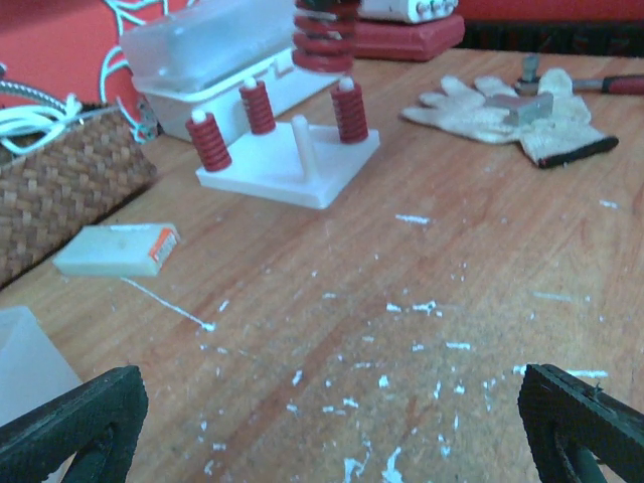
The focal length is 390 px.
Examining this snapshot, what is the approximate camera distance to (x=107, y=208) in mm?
387

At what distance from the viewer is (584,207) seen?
0.285 meters

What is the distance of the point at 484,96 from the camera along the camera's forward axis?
1.466 feet

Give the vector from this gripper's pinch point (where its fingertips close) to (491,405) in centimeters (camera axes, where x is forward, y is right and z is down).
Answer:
(9.8, 8.0, 4.5)

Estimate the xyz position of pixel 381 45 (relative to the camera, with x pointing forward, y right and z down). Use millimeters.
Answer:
(593, 80, -305)

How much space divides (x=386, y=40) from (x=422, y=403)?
1.792ft

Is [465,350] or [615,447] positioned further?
[465,350]

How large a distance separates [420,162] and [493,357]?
21.3 cm

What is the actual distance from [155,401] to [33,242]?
0.219 m

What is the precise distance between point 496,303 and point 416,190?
134 mm

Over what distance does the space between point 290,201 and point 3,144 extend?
28.4 cm

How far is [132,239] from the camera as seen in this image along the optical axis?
33.2 cm

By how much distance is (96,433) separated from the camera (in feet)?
0.254

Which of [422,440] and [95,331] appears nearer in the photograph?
[422,440]

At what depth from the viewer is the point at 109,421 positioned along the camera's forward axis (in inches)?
3.19

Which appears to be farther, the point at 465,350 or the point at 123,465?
the point at 465,350

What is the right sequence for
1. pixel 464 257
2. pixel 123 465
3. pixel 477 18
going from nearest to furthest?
1. pixel 123 465
2. pixel 464 257
3. pixel 477 18

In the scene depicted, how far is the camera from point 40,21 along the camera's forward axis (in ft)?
1.495

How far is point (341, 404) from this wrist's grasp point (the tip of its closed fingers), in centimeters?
12.4

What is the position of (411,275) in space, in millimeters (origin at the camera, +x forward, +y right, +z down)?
(268, 56, 20)

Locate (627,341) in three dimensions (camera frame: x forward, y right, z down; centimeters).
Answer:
(20.4, 15.7, 5.0)

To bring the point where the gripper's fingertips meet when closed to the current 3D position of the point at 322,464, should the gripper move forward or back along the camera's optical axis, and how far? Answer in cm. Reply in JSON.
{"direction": "forward", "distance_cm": 9.2}

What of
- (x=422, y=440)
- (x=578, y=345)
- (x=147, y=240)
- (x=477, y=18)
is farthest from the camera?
(x=477, y=18)

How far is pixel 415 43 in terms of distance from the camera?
55.8cm

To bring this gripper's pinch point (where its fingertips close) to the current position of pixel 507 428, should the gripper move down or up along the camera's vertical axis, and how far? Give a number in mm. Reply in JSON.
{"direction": "down", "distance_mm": 53}

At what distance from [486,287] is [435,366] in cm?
6.7

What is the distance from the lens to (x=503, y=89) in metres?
0.445
